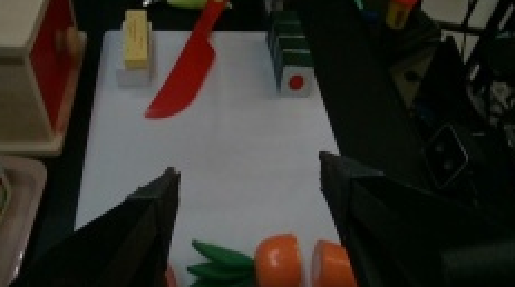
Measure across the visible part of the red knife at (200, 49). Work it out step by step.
Real size ≈ 17.8 cm
Opposite edges: (164, 116), (227, 1)
Size in the image = √((227 − 164)² + (116 − 1)²) = 131 px
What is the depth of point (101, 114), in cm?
38.4
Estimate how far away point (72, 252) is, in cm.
8.6
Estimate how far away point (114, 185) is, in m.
0.339
